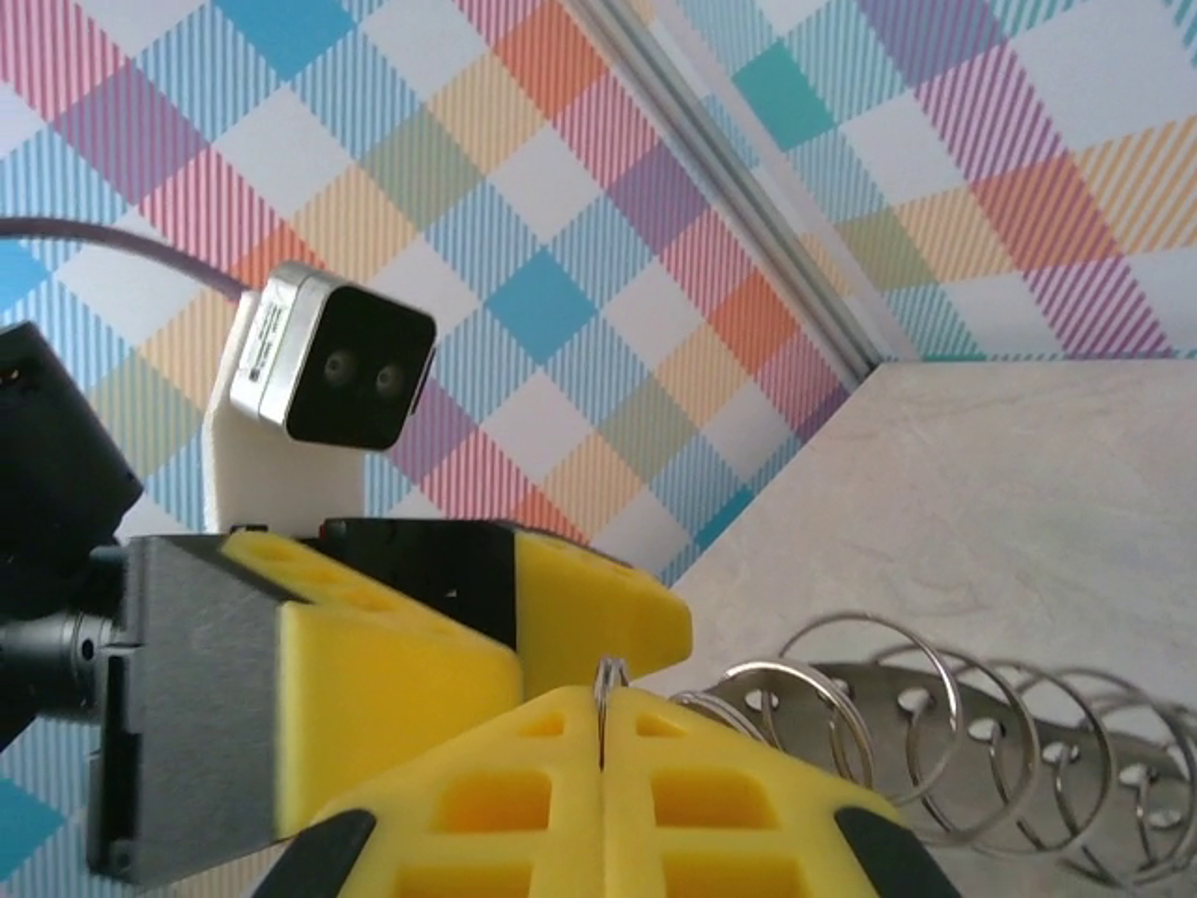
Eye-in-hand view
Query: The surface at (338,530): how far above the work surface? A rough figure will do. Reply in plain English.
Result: The surface at (338,530) is 0.34 metres above the work surface.
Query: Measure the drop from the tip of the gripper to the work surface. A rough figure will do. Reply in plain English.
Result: The fingertips are 0.32 metres off the work surface.
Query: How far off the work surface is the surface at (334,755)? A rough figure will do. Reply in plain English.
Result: The surface at (334,755) is 0.33 metres above the work surface.
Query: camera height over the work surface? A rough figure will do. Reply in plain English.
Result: The lens's height over the work surface is 0.37 metres.
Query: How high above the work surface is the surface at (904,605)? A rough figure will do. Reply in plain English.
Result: The surface at (904,605) is 0.00 metres above the work surface.
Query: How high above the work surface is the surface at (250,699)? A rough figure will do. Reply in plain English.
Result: Measured up from the work surface, the surface at (250,699) is at 0.35 metres.
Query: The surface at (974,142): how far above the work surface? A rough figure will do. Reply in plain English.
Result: Measured up from the work surface, the surface at (974,142) is at 0.20 metres.
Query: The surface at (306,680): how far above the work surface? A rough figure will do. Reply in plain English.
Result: The surface at (306,680) is 0.34 metres above the work surface.
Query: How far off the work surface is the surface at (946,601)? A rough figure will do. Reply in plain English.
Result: The surface at (946,601) is 0.00 metres above the work surface.
